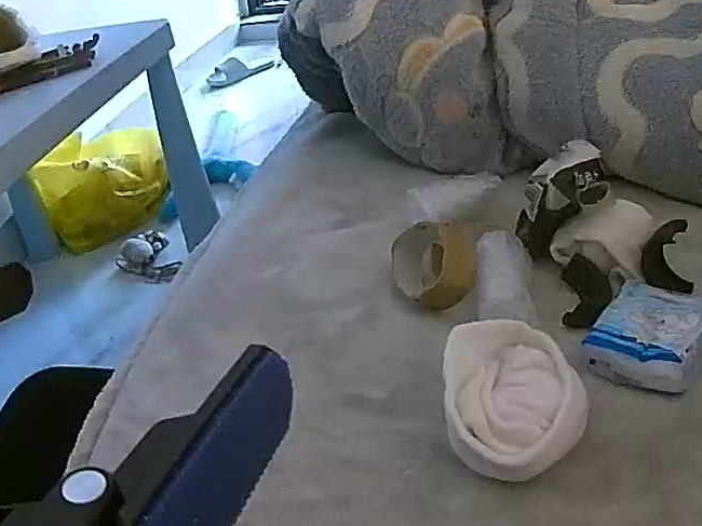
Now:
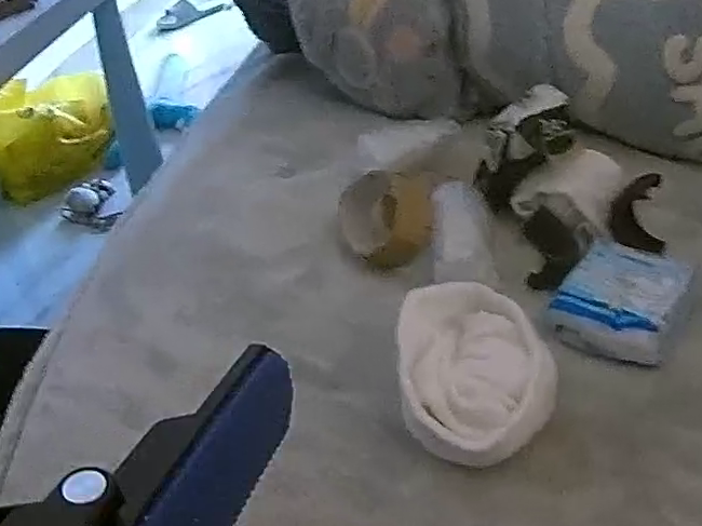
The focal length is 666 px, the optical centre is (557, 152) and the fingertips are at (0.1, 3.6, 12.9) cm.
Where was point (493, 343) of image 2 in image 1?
[530, 373]
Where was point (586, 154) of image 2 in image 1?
[618, 204]
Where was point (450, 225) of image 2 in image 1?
[493, 269]
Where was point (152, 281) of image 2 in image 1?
[219, 322]
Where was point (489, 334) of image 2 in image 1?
[527, 365]
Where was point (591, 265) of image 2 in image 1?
[622, 304]
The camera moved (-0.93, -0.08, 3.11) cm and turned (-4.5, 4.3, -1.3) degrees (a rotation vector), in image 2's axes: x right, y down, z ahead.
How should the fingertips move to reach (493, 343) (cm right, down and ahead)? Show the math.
Same point in image 1: (530, 373)
Lens distortion: too large to triangulate
Estimated depth ≈ 24.7 cm
Right of the camera ≈ -2.4 cm
Down from the camera ≈ 7.3 cm
From the fingertips = (right, down, depth) − fingertips = (-2.4, 7.3, 24.7) − (0.1, 3.6, 12.9) = (-2.5, 3.7, 11.8) cm
Between the fingers? no
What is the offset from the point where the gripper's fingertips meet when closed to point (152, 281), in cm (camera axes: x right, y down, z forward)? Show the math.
Same point in image 1: (219, 322)
Lens distortion: too large to triangulate
Estimated depth ≈ 29.3 cm
Right of the camera ≈ -20.9 cm
Down from the camera ≈ 6.7 cm
From the fingertips = (right, down, depth) − fingertips = (-20.9, 6.7, 29.3) − (0.1, 3.6, 12.9) = (-21.0, 3.1, 16.4) cm
Between the fingers? no
